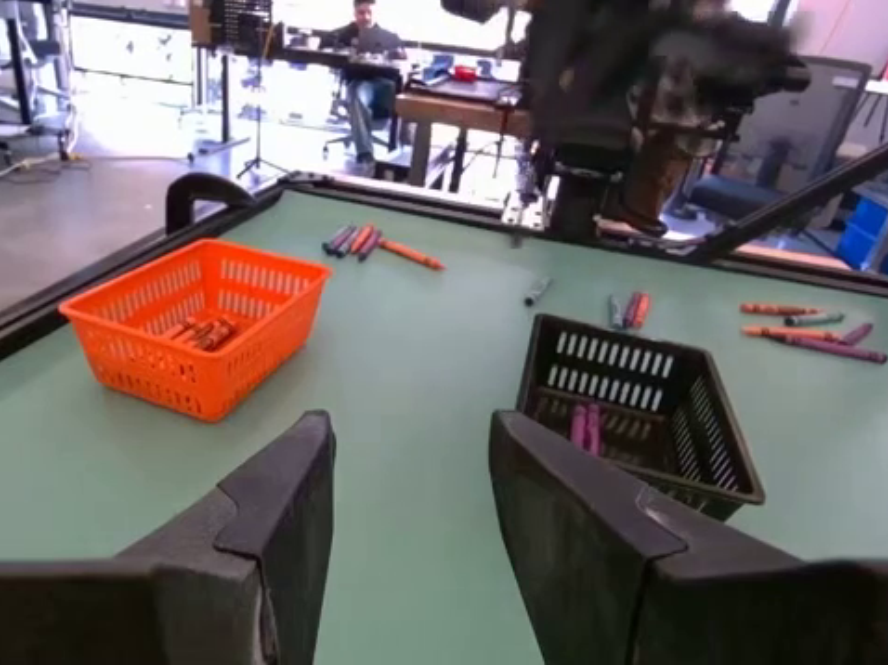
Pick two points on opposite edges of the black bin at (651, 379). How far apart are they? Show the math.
True size ~ 15.2 cm
Edges: (532, 336), (749, 458)
Apparent size = sqrt((749 - 532)**2 + (458 - 336)**2) = 249 px
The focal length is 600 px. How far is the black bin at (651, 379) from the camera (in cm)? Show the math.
Depth = focal length * true size / apparent size = 600 * 15.2 / 249 = 36.6 cm
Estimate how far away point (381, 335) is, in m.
0.489
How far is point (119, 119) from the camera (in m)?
3.731
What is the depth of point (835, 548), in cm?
33.0
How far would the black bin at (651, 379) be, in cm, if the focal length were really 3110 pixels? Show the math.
Depth = focal length * true size / apparent size = 3110 * 15.2 / 249 = 189.8 cm
